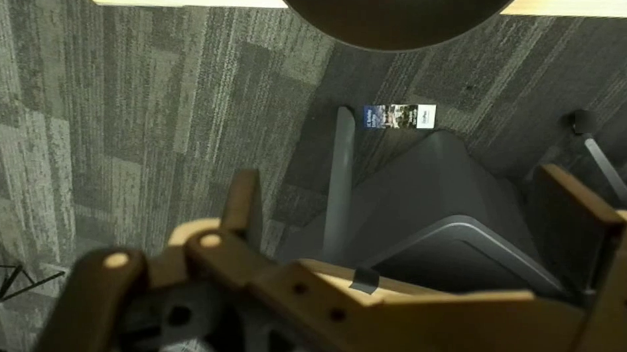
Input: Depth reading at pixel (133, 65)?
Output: approx. 4.4 feet
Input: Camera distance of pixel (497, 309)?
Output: approx. 0.3 feet
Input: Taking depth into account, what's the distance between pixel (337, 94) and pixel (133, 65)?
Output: approx. 1.9 feet
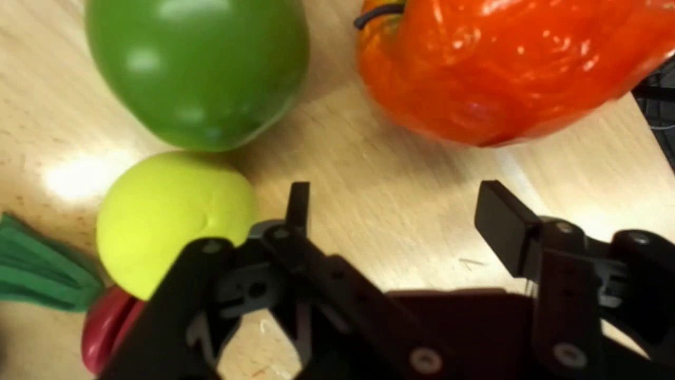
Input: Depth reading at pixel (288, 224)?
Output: approx. 0.4 feet
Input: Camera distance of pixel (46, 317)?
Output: approx. 0.7 feet
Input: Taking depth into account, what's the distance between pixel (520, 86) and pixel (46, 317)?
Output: approx. 0.8 feet
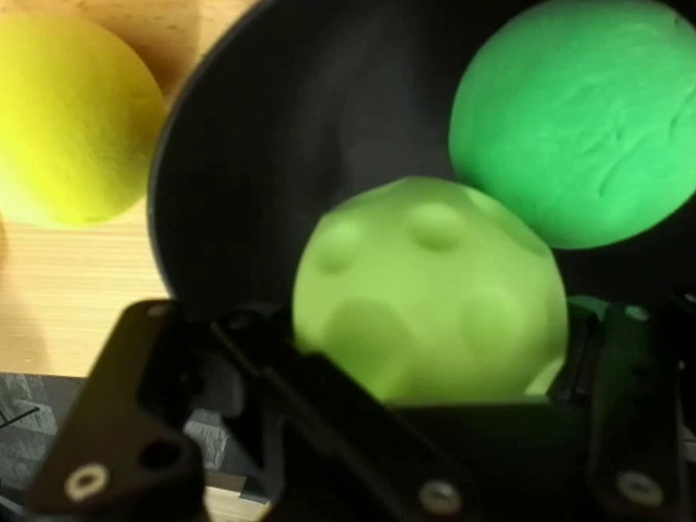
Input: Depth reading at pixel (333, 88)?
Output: approx. 0.6 feet
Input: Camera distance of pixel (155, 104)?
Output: approx. 0.5 feet
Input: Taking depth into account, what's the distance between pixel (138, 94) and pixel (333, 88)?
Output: approx. 0.2 feet
